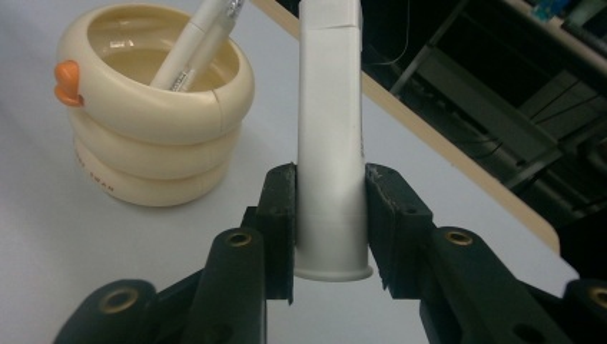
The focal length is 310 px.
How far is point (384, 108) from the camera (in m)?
0.459
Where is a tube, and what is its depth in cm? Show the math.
Position in the image: (329, 135)
Edge pixels: (298, 141), (361, 141)
Apparent span = 361 - 298 = 63 px
Physical span ~ 1.8 cm
Distance from the camera = focal length * physical span / apparent span = 310 * 1.8 / 63 = 8.9 cm
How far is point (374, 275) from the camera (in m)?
0.253
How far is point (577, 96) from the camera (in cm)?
129.8
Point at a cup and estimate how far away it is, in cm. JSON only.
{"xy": [152, 108], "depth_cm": 14.6}
